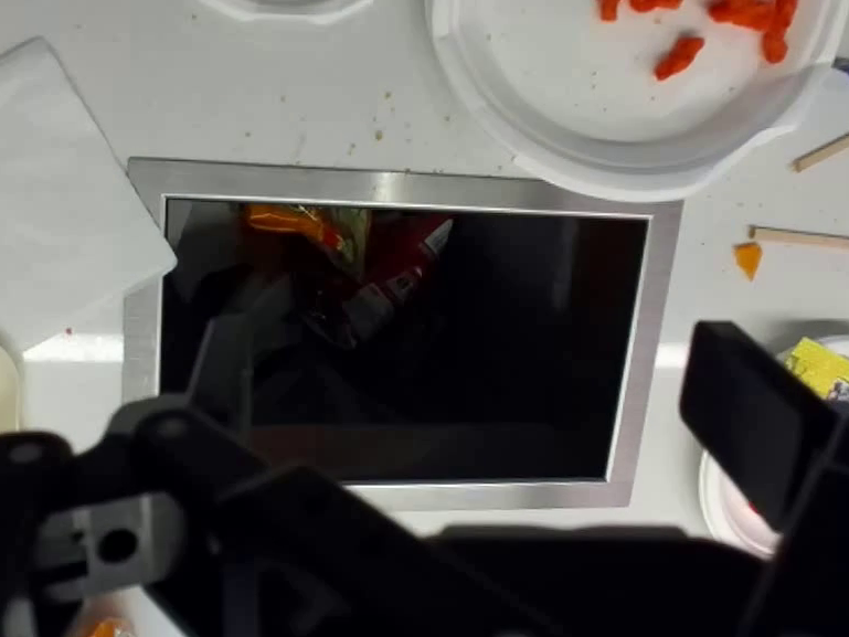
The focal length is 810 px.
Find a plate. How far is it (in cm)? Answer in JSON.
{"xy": [628, 137], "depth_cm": 40.5}
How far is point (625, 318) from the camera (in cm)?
44.1
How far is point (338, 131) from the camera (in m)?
0.39
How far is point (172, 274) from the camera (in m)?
0.40
